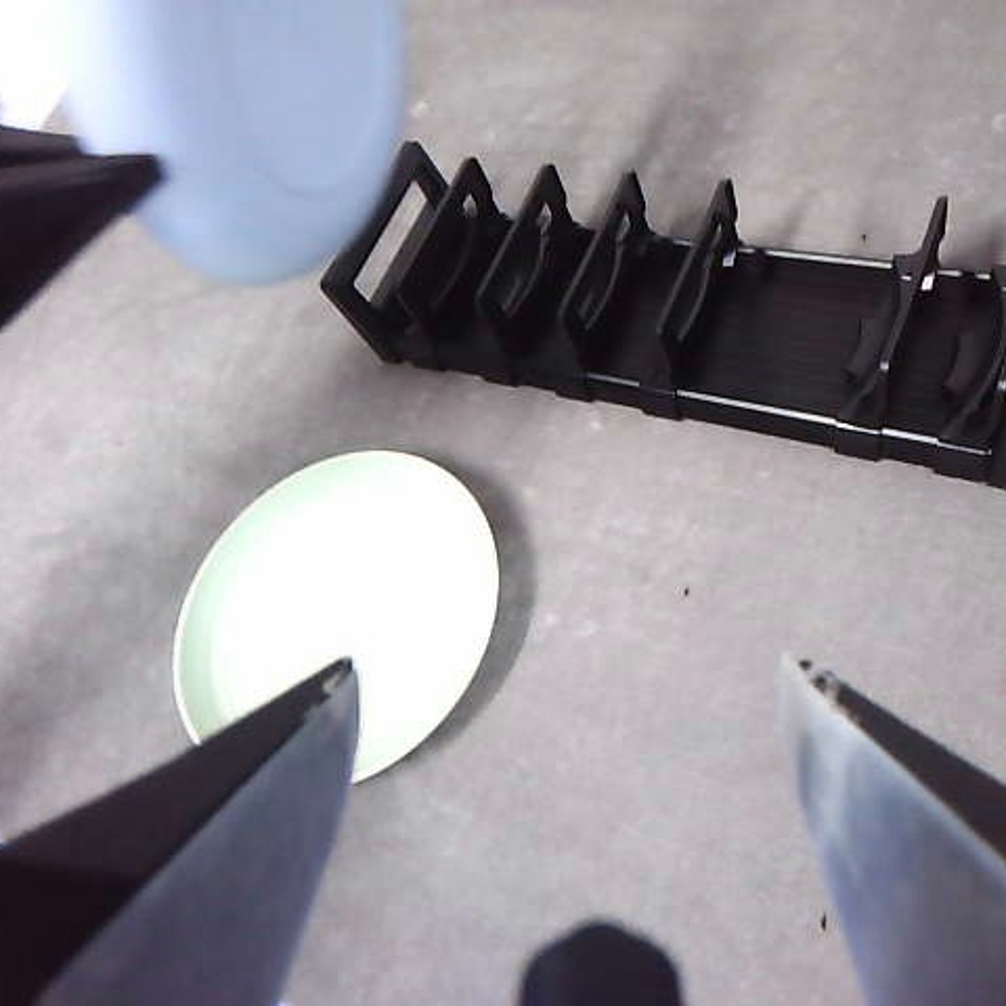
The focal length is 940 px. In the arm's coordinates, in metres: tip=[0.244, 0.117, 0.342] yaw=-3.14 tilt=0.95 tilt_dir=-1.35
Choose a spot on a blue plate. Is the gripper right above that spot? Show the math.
Blue plate: pixel (260, 126)
Spot straight below the gripper: (801, 948)
Error right in the picture ≈ -0.156 m
Error up in the picture ≈ 0.266 m
Picture right, in the arm's axes = (cos(yaw), sin(yaw)) = (cos(-3.14), sin(-3.14)) = (-1.000, -0.002)
Picture up, in the arm's axes = (-sin(yaw), cos(yaw)) = (0.002, -1.000)
Move = error right × picture right + error up × picture up = -0.156 × (-1.000, -0.002) + 0.266 × (0.002, -1.000) = (0.157, -0.266) m
Goal = tip + move = (0.244, 0.117) + (0.157, -0.266) = (0.401, -0.149) m
Distance to move = √(0.157² + (-0.266)²) = 0.309 m
Lined up (within 0.02 m)? 0.309 ≥ 0.02, so no
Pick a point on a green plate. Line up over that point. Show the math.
Green plate: pixel (344, 608)
Spot straight below the gripper: (801, 948)
Error right in the picture ≈ -0.241 m
Error up in the picture ≈ 0.181 m
Picture right, in the arm's axes = (cos(yaw), sin(yaw)) = (cos(-3.14), sin(-3.14)) = (-1.000, -0.002)
Picture up, in the arm's axes = (-sin(yaw), cos(yaw)) = (0.002, -1.000)
Move = error right × picture right + error up × picture up = -0.241 × (-1.000, -0.002) + 0.181 × (0.002, -1.000) = (0.241, -0.181) m
Goal = tip + move = (0.244, 0.117) + (0.241, -0.181) = (0.485, -0.064) m
Distance to move = √(0.241² + (-0.181)²) = 0.301 m
Lined up already (within 0.02 m)? 0.301 ≥ 0.02, so no
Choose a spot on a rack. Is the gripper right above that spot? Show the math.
Rack: pixel (740, 338)
Spot straight below the gripper: (801, 948)
Error right in the picture ≈ 0.001 m
Error up in the picture ≈ 0.311 m
Picture right, in the arm's axes = (cos(yaw), sin(yaw)) = (cos(-3.14), sin(-3.14)) = (-1.000, -0.002)
Picture up, in the arm's axes = (-sin(yaw), cos(yaw)) = (0.002, -1.000)
Move = error right × picture right + error up × picture up = 0.001 × (-1.000, -0.002) + 0.311 × (0.002, -1.000) = (0.000, -0.311) m
Goal = tip + move = (0.244, 0.117) + (0.000, -0.311) = (0.244, -0.194) m
Distance to move = √(0.000² + (-0.311)²) = 0.311 m
Lined up (within 0.02 m)? 0.311 ≥ 0.02, so no
